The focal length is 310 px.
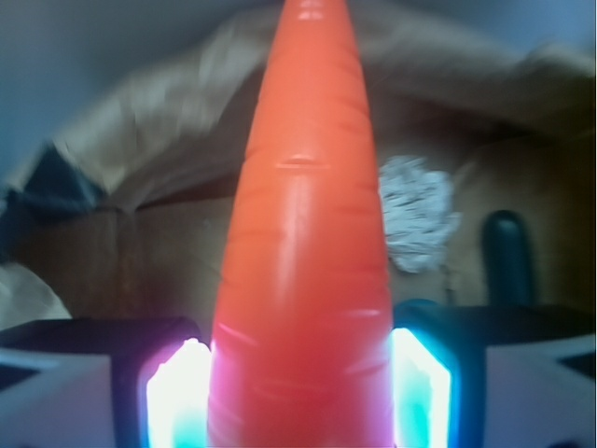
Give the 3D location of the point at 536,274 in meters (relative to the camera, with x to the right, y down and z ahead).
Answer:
(0.147, 0.027, 0.168)

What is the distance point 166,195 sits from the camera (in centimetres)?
19.4

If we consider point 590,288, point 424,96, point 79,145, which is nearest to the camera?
point 79,145

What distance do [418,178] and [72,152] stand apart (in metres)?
0.147

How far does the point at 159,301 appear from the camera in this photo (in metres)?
0.197

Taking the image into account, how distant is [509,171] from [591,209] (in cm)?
4.6

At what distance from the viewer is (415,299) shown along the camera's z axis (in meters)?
0.185

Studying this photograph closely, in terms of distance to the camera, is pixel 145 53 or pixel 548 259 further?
pixel 145 53

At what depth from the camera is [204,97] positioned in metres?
0.092

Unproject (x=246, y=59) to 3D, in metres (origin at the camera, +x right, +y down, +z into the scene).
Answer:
(-0.011, -0.051, 0.091)

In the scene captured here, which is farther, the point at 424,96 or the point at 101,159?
the point at 424,96

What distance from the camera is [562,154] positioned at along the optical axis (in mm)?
151

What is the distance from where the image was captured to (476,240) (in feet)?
0.587

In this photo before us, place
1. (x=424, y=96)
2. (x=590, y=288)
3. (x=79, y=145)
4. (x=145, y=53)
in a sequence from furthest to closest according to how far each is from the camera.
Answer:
1. (x=145, y=53)
2. (x=590, y=288)
3. (x=424, y=96)
4. (x=79, y=145)

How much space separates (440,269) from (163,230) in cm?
17.5

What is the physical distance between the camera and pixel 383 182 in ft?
0.518

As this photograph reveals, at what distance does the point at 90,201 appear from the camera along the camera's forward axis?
0.091 meters

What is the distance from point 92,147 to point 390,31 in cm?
9.9

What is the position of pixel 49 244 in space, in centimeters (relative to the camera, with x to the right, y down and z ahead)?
(-9.1, 0.6, 11.4)

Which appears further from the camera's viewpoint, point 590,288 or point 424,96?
point 590,288

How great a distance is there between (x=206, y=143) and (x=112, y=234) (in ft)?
0.250

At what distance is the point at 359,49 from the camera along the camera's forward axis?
100 mm
